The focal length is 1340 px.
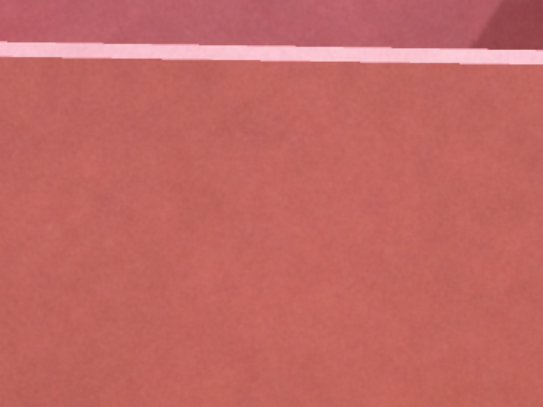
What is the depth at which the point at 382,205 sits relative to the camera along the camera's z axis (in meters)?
0.40

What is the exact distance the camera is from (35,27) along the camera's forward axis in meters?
0.69

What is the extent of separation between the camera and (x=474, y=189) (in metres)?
0.40

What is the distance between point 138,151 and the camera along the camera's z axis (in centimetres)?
39.4

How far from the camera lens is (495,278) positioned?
410 millimetres

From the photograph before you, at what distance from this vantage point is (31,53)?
1.256ft

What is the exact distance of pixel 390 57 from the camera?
380 mm
